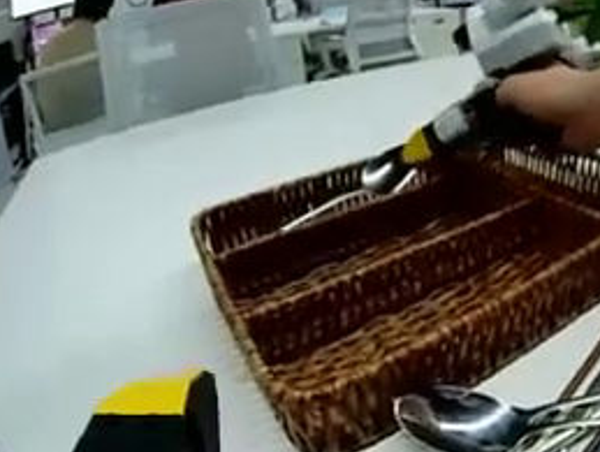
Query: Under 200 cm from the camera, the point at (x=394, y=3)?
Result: no
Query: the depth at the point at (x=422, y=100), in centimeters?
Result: 82.6 cm
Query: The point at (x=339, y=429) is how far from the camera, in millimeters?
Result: 234 mm
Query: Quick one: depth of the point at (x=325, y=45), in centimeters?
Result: 301.9 cm
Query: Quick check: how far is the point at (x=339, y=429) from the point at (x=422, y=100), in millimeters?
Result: 703 mm
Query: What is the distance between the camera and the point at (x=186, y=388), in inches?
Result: 4.3 in
